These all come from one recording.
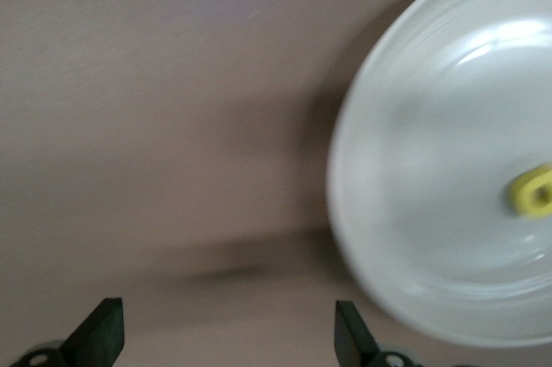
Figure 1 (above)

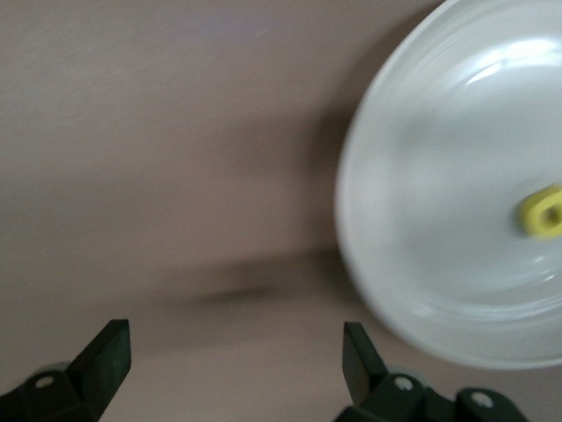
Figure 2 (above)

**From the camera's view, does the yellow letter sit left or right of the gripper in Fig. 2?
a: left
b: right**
b: right

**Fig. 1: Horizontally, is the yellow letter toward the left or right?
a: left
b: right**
b: right

